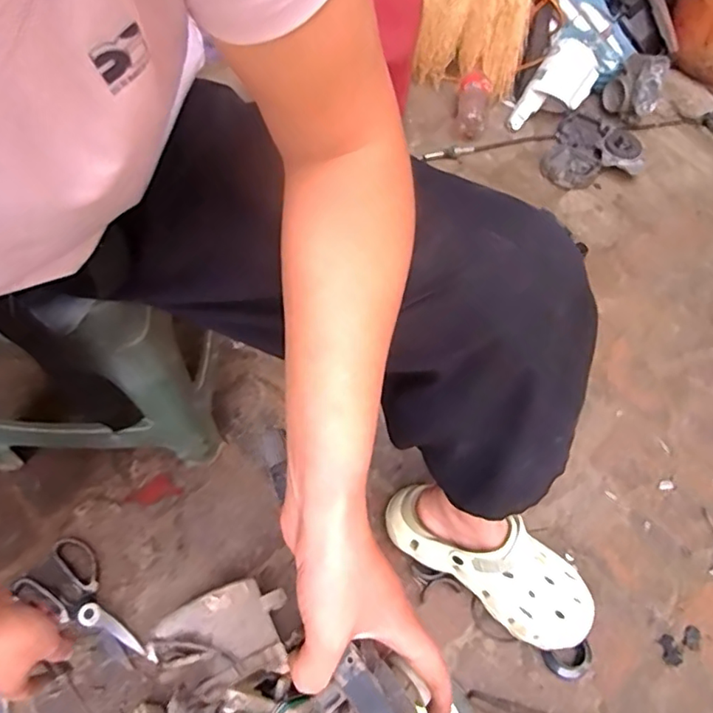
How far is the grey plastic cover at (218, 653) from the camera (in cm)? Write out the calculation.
Edges: (149, 645), (283, 645)
Actual size ≈ 13.9 cm
Apparent size = 283 − 149 = 134 px
Focal length ≈ 570 px
Depth = focal length × actual size / apparent size = 570 × 13.9 / 134 = 59.1 cm
